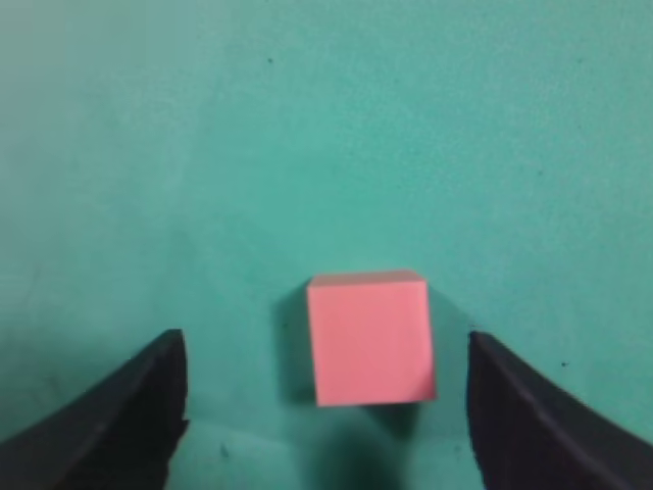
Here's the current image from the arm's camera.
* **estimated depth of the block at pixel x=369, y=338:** 5 inches
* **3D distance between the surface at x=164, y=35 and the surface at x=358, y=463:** 6 inches
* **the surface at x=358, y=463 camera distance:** 7 inches
